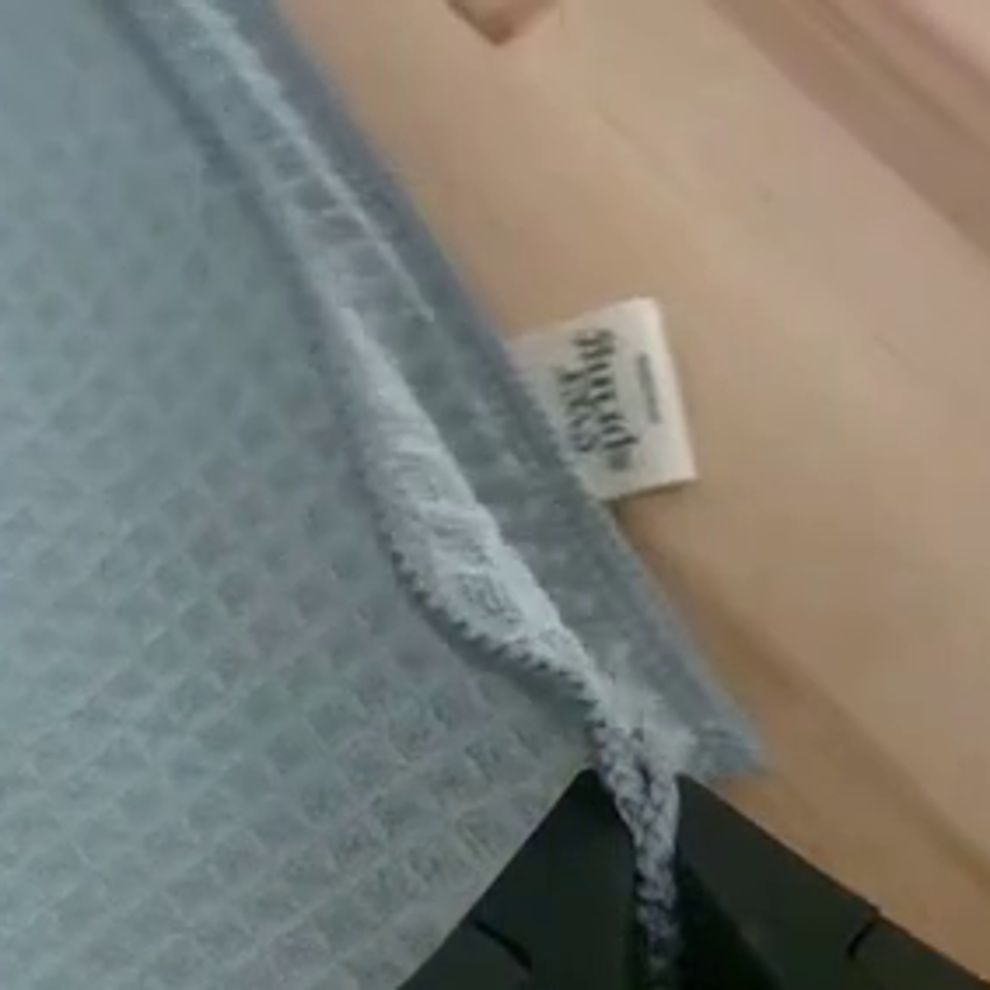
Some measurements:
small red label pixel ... small red label not visible
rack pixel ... not in frame
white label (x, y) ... column 613, row 397
